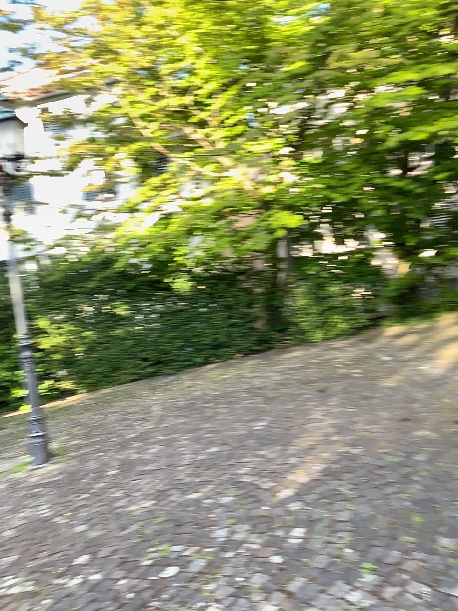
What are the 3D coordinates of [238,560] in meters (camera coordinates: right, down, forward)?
(0.05, 1.26, 2.45)

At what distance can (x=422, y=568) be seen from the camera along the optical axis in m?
2.11

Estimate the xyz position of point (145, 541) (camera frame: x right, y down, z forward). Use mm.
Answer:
(-460, 1355, 2830)

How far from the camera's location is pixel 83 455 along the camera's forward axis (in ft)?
16.4

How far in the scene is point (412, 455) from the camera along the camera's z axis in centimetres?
326

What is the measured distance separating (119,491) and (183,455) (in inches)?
28.1

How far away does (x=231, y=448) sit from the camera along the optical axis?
4250mm

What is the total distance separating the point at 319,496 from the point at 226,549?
25.8 inches

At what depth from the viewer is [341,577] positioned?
2141 millimetres

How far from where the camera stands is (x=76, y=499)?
12.3 ft

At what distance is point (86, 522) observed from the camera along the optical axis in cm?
326

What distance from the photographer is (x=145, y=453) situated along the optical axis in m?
4.58

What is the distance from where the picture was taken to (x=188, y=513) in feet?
10.2

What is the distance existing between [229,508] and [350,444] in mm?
1136

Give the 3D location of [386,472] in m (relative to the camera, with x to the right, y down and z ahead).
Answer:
(0.96, 1.05, 3.08)
